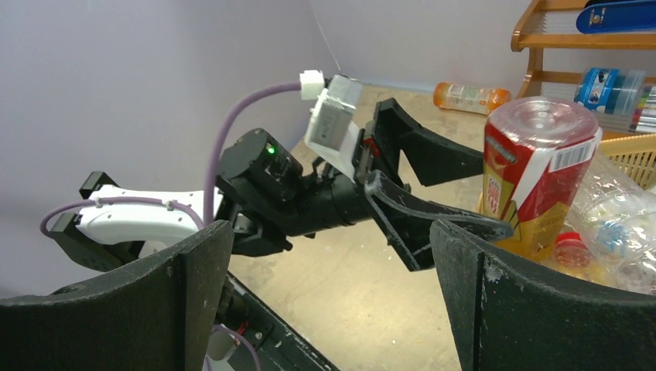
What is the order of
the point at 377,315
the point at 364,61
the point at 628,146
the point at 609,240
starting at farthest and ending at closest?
the point at 364,61, the point at 377,315, the point at 628,146, the point at 609,240

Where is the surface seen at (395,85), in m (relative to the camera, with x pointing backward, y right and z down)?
(-1.025, 0.189, -0.322)

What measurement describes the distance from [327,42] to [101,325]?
1129 mm

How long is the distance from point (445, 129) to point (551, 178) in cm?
63.3

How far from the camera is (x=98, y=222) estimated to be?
1.272ft

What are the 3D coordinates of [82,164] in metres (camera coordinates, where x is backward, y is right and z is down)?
(-0.707, -0.539, -0.055)

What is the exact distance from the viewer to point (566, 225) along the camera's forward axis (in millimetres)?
323

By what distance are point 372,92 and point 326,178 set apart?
2.672 feet

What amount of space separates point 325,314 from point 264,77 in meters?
0.663

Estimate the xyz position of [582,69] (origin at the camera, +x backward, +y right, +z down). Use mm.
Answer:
(-550, 414, -201)

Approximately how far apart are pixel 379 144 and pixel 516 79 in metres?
0.648

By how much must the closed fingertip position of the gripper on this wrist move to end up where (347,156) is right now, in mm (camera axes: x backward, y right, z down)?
(-111, 12, -42)

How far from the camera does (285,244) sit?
359mm

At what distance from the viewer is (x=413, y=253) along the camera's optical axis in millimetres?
265

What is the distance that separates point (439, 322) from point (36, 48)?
0.881 meters

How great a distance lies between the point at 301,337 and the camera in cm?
67.6

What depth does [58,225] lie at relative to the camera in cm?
38.1

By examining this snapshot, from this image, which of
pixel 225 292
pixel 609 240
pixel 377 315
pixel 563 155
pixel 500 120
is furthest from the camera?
pixel 225 292

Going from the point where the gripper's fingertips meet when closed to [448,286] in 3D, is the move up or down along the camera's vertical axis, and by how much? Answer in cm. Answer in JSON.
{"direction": "down", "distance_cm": 2.1}

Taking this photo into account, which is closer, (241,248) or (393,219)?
(393,219)

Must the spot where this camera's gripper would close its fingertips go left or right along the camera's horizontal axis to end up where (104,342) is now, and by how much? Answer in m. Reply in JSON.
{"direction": "left", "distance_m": 0.045}

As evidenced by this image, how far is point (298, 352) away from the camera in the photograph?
2.156ft

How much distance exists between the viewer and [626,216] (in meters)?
0.261

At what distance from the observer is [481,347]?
10.0 cm

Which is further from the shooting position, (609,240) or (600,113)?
(600,113)

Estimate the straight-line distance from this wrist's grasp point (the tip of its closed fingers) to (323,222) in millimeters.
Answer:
167

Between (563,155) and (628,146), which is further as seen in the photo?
(628,146)
